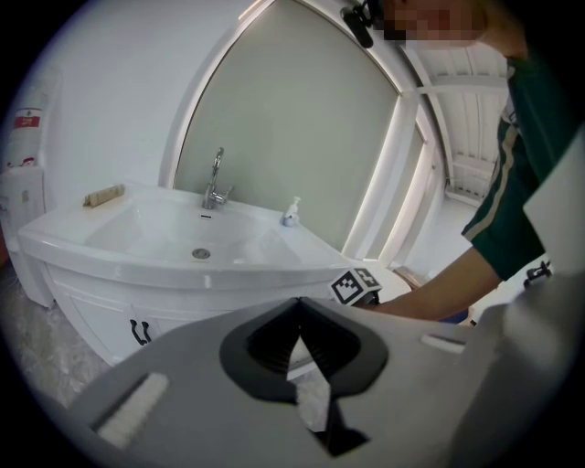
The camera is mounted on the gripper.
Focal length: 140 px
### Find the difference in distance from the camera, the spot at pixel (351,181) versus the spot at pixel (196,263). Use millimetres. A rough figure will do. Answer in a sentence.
I'd say 942 millimeters.

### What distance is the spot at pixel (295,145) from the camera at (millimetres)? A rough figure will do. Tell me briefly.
About 820 millimeters.

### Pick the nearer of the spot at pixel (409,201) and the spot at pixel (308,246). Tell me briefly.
Closer: the spot at pixel (308,246)

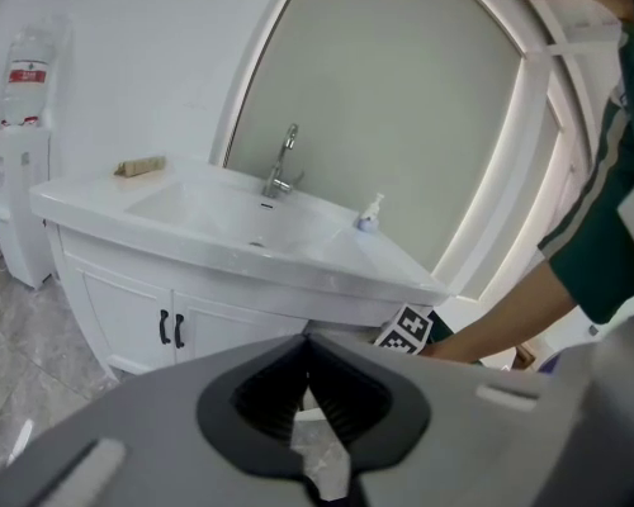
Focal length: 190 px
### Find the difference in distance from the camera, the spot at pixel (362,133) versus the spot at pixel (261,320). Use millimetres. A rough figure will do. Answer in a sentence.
I'd say 433 millimeters.

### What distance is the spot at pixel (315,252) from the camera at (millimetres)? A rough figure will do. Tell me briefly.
About 691 millimeters.

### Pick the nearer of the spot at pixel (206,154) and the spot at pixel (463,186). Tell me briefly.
Closer: the spot at pixel (206,154)

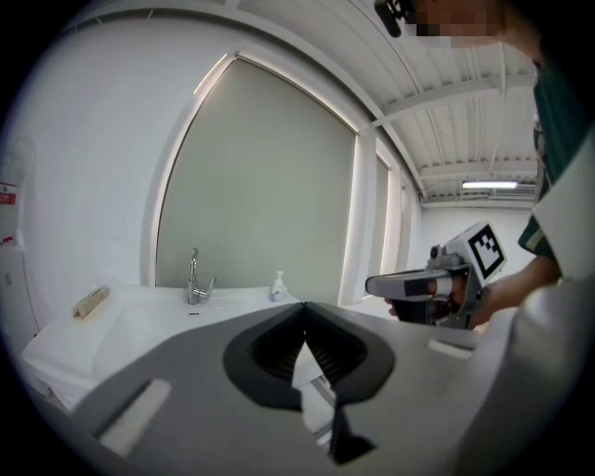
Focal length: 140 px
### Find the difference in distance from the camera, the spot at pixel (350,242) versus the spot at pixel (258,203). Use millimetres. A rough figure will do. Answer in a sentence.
I'd say 571 millimeters.

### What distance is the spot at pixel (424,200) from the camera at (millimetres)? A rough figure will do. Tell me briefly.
About 2880 millimeters.

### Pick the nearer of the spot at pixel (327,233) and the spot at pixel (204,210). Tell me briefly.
Closer: the spot at pixel (204,210)

